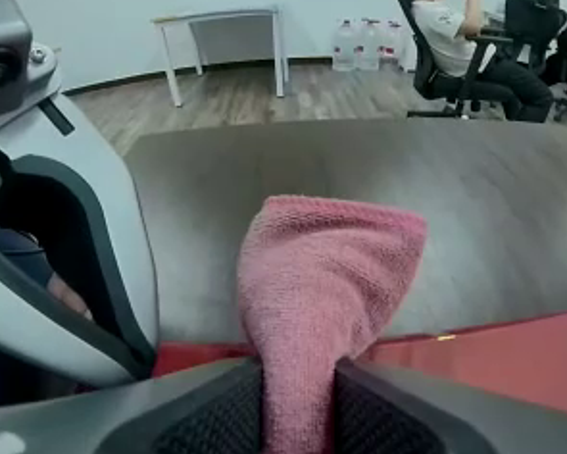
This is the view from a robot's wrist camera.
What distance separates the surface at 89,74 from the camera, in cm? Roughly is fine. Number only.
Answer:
277
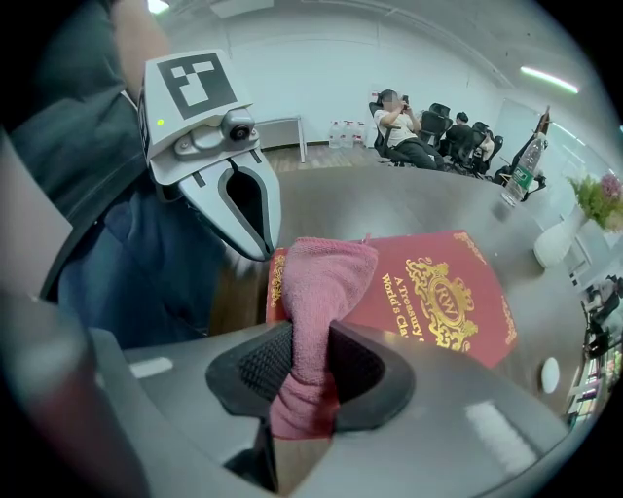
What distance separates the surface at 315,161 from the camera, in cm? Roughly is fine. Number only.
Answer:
211
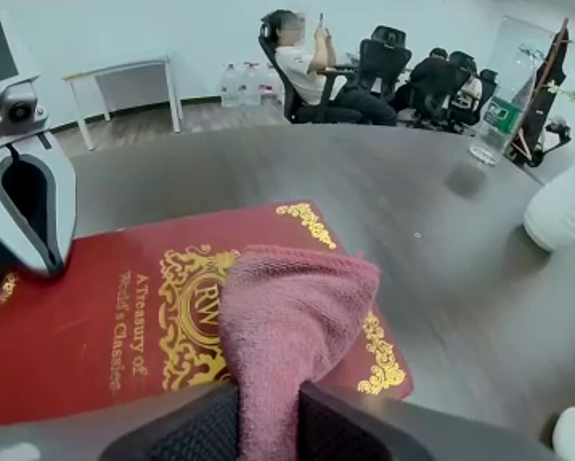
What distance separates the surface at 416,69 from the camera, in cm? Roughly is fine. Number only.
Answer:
245
